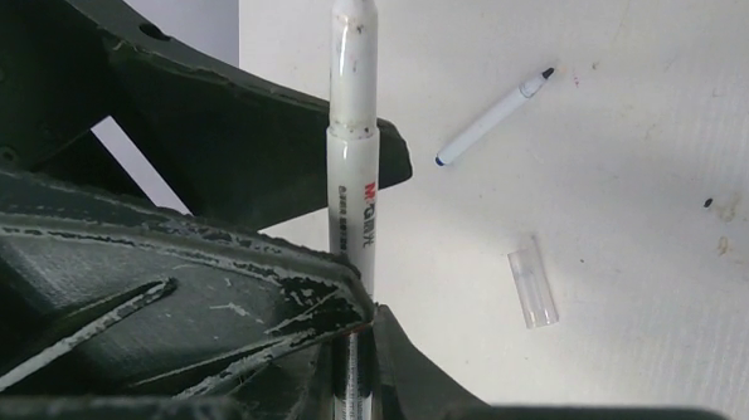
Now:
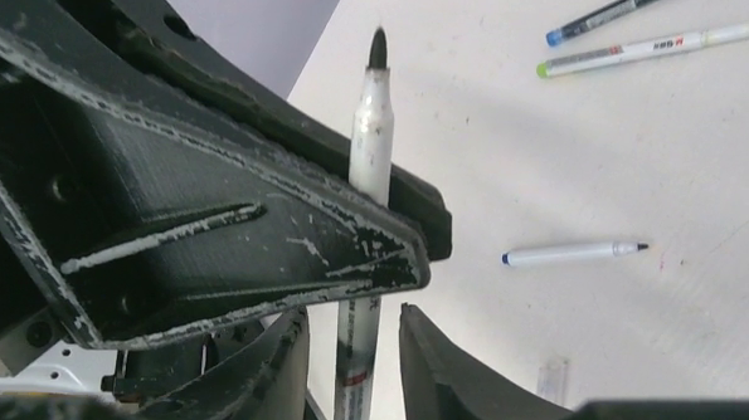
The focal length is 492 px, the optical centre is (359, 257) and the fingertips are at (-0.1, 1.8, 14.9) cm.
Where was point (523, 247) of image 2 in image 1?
[451, 137]
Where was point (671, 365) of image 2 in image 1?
[627, 184]
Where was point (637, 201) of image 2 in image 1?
[527, 28]
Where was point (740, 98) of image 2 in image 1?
out of view
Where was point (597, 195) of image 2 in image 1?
[491, 45]
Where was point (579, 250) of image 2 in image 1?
[496, 113]
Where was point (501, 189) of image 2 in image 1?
[414, 92]
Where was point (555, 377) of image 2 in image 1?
[528, 258]
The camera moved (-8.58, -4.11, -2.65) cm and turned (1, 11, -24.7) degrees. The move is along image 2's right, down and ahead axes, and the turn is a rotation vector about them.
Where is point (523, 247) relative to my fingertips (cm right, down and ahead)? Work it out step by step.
Match in image 1: (451, 137)
Lens distortion: small
Corrected for the turn = (451, 137) rotated by (-1, -11, 24.7) degrees = (397, 177)
Shift in x = 397 - 523 = -126 px
Pixels from centre = 397 - 359 = 38 px
Depth = (focal length × move right - pixels from centre × move ahead) / shift = (492 × (-8.58) - 38 × (-2.65)) / (-126) = (-4221.36 - (-100.7)) / (-126) = -4120.66 / (-126) = 32.7 cm
Right of the camera = (x - centre x) × depth / focal length = (523 - 359) × 32.7 / 492 = 10.9 cm
Down from the camera = (y - centre y) × depth / focal length = (247 - 257) × 32.7 / 492 = -0.7 cm
From the fingertips = (right, down, depth) - fingertips = (10.9, -0.7, 32.7) - (-0.1, 1.8, 14.9) = (11.0, -2.5, 17.8) cm
Between the fingers? no
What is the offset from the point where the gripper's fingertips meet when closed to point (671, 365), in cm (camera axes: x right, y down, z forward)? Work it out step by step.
Match in image 1: (627, 184)
Lens distortion: small
Corrected for the turn = (627, 184) rotated by (-1, -11, 24.7) degrees = (521, 288)
Shift in x = 521 - 671 = -150 px
Pixels from centre = 521 - 359 = 162 px
Depth = (focal length × move right - pixels from centre × move ahead) / shift = (492 × (-8.58) - 162 × (-2.65)) / (-150) = (-4221.36 - (-429.3)) / (-150) = -3792.06 / (-150) = 25.3 cm
Right of the camera ≈ 16.3 cm
Down from the camera ≈ 5.6 cm
From the fingertips = (right, down, depth) - fingertips = (16.3, 5.6, 25.3) - (-0.1, 1.8, 14.9) = (16.4, 3.8, 10.4) cm
Between the fingers? no
